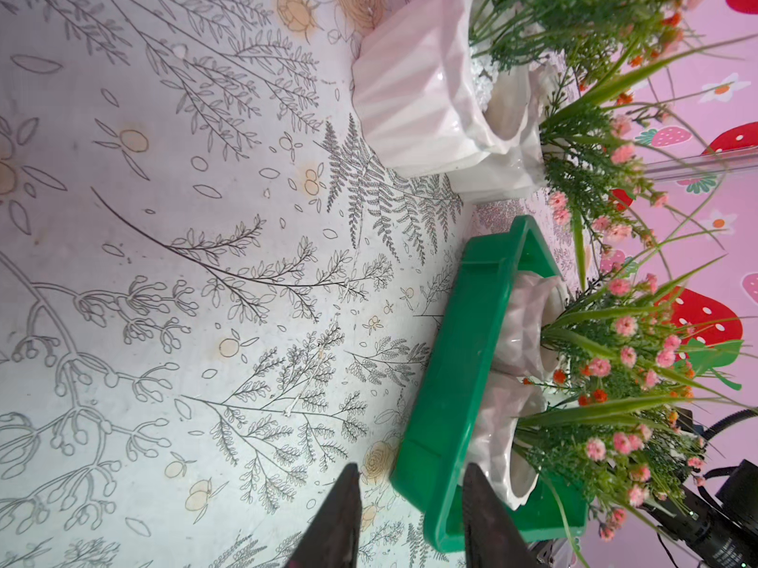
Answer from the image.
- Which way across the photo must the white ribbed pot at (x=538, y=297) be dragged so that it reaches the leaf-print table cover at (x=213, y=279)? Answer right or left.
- Left.
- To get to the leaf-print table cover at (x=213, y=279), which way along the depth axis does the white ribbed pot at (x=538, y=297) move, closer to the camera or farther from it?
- Closer.
